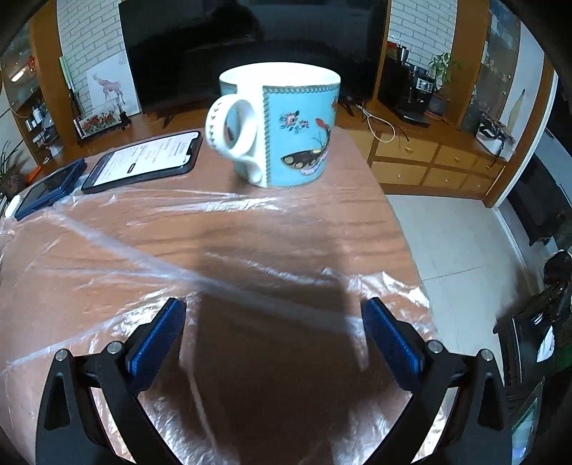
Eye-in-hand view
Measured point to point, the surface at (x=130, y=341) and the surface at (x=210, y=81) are 114 cm apart.
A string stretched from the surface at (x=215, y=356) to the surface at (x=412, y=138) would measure 132 cm.
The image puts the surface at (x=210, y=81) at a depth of 82 cm.
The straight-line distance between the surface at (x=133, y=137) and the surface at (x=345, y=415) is 128 cm.
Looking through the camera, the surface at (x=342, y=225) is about 15 cm away.
